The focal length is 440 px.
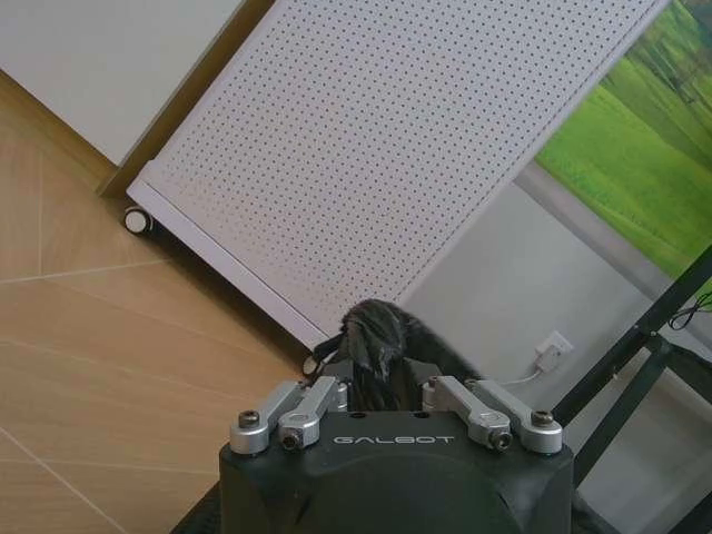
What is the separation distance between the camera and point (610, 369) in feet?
3.938

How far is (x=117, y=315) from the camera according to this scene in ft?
1.989

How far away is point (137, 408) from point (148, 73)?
0.675m

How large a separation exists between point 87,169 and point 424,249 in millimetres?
714

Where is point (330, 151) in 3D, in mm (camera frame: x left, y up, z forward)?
(50, 229, 820)

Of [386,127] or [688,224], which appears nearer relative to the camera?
[386,127]

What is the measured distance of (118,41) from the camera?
85.0 cm

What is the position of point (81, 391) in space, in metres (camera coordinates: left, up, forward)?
(0.287, -0.122, 0.453)

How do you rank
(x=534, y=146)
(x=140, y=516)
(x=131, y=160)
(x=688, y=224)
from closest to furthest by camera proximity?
(x=140, y=516) → (x=534, y=146) → (x=131, y=160) → (x=688, y=224)

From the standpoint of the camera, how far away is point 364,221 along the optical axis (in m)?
0.829

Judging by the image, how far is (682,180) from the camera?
1.286 meters

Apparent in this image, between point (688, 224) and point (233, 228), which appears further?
point (688, 224)

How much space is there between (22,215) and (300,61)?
0.523 meters

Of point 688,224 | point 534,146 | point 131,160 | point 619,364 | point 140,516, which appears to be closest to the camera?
point 140,516

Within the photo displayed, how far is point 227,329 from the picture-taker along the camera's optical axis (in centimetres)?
81.3

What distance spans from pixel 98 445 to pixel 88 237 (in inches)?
17.19

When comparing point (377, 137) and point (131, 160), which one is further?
point (131, 160)

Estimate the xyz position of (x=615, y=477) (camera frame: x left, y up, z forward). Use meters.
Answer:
(-0.820, -0.649, 1.385)

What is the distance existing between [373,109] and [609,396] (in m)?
1.160

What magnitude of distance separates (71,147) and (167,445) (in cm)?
73.6

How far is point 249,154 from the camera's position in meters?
0.830

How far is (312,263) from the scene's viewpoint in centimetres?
84.2

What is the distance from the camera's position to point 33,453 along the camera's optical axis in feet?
1.191
